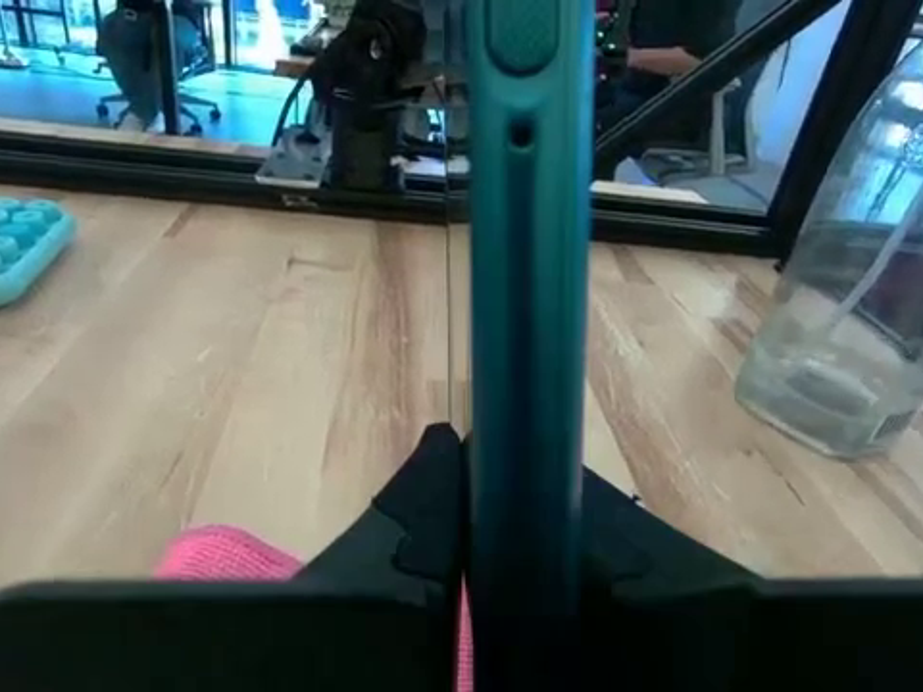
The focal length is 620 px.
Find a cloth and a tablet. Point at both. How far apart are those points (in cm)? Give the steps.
Cloth: pixel (227, 558), depth ≈ 18.8 cm
Tablet: pixel (527, 289), depth ≈ 5.8 cm
Offset in the image plane ≈ 9.9 cm
Depth offset = 18.8 - 5.8 = 13.0 cm
Straight-line distance = √(offset in the image plane² + depth offset²) = √(9.9² + 13.0²) = 16.3 cm
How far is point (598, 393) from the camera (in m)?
0.328
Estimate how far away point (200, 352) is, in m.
0.316
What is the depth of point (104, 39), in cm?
282.8
